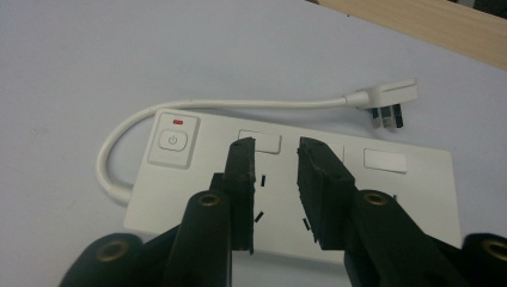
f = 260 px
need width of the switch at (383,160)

~0.014 meters

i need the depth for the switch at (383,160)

~0.178 meters

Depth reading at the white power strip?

~0.175 meters

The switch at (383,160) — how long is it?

~0.029 meters

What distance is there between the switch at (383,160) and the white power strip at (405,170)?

~0.016 meters

